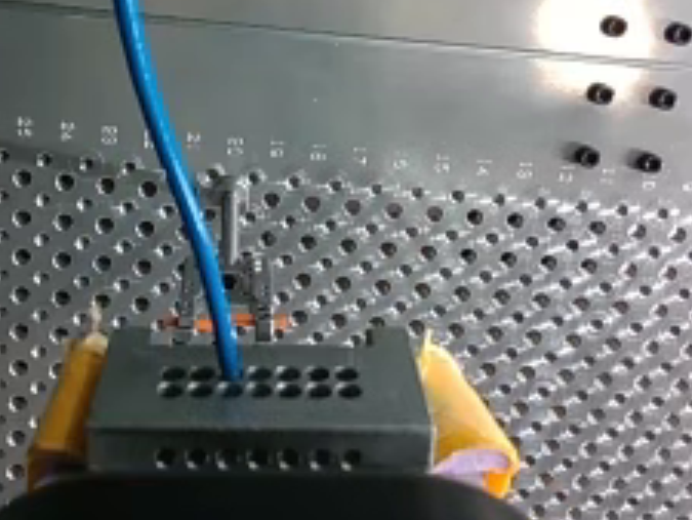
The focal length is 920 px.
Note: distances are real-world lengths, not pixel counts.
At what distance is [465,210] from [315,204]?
2.89 inches

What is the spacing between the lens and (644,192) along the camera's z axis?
18.37 inches

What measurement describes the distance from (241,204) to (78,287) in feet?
0.301

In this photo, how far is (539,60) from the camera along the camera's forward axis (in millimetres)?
439

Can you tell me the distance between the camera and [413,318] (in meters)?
0.475

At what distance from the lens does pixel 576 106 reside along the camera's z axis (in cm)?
44.9

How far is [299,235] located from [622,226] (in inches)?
6.22

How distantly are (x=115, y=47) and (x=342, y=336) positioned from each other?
0.597 feet

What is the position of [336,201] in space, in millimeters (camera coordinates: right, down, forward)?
(-5, -28, 450)

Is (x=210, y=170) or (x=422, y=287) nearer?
(x=210, y=170)

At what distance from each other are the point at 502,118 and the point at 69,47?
205 millimetres

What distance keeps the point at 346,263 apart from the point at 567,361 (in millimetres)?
127

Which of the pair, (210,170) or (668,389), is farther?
(668,389)

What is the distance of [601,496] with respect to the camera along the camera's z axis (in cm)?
52.1

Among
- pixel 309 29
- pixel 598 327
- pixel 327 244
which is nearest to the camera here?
pixel 309 29

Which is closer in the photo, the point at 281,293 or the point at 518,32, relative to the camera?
the point at 518,32

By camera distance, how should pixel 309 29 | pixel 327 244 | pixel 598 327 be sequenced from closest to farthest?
pixel 309 29
pixel 327 244
pixel 598 327

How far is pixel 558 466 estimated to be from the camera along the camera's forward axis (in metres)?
0.512

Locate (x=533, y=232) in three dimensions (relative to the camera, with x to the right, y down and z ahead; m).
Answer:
(0.091, -0.014, 0.467)

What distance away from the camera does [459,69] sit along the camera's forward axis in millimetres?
436

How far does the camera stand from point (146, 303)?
0.460 meters

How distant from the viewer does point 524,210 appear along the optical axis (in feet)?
1.518

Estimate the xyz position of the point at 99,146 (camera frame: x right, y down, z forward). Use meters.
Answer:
(-0.116, -0.054, 0.428)
